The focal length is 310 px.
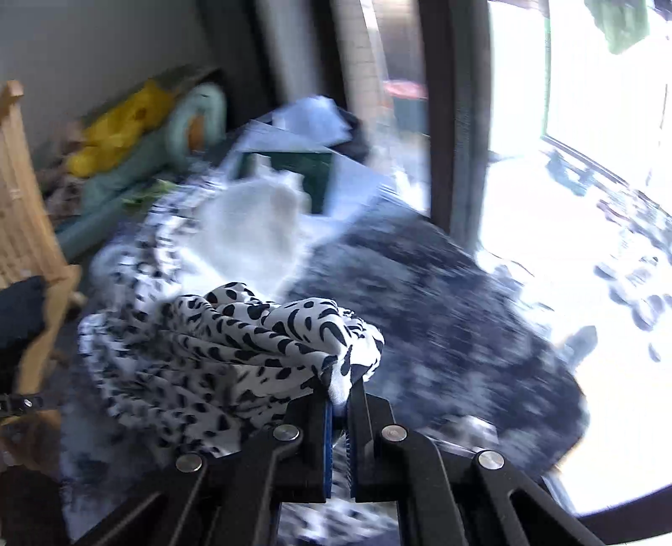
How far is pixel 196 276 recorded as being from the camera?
323 millimetres

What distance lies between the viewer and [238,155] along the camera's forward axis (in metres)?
0.544

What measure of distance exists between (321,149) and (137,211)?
1.160 feet

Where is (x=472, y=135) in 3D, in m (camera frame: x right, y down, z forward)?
(0.182, -0.220, 0.364)

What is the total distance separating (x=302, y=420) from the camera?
7.3 cm

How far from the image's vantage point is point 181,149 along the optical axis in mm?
764

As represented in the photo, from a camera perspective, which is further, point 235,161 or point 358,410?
point 235,161

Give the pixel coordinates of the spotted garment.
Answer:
(235,349)

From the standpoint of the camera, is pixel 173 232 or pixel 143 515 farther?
pixel 173 232

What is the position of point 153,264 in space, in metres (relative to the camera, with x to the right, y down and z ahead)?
(-0.208, -0.032, 0.300)

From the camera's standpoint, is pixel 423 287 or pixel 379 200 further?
pixel 379 200

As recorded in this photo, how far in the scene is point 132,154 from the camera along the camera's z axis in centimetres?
81.5

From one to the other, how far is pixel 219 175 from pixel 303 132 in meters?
0.191

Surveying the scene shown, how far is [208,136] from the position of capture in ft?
2.550

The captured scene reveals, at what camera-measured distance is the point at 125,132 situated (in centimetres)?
77.2

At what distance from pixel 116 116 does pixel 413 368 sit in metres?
1.229

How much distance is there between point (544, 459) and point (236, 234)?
408mm

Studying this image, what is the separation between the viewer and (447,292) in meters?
0.362
